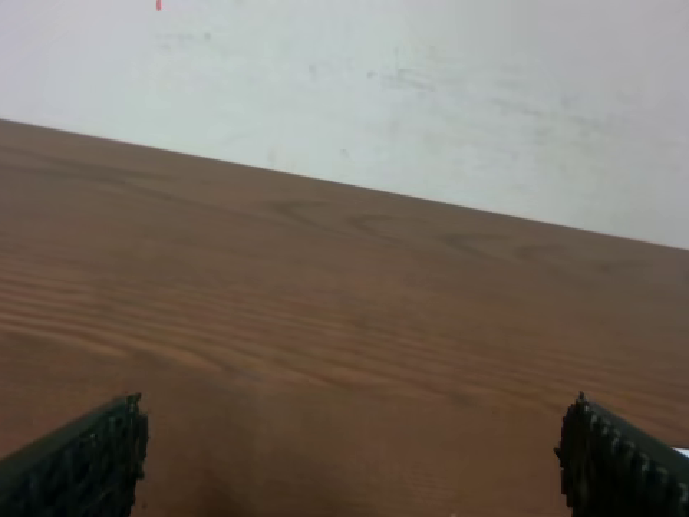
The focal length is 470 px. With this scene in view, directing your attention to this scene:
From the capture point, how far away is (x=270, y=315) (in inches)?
14.66

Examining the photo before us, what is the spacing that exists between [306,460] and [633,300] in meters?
0.42

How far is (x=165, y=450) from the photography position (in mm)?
261

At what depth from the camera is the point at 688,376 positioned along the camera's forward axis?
40.7 centimetres

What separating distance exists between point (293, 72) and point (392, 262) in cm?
25.8

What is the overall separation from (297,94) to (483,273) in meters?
0.30

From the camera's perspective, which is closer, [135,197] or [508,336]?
[508,336]

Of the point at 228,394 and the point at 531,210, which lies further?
the point at 531,210

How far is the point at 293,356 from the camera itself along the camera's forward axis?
33.9 centimetres

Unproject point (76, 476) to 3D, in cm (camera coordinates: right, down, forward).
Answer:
(-4.2, 3.4, 7.4)

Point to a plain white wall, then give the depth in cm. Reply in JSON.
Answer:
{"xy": [471, 99], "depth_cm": 56.2}

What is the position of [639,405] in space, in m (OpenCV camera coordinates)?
(0.236, 0.118, 0.363)

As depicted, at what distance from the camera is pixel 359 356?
0.35 meters

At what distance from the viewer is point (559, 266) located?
541mm

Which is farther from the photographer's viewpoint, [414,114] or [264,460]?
[414,114]

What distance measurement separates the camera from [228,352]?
0.33 metres

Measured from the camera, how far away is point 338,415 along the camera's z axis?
301 millimetres

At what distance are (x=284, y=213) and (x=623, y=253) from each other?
45.0cm
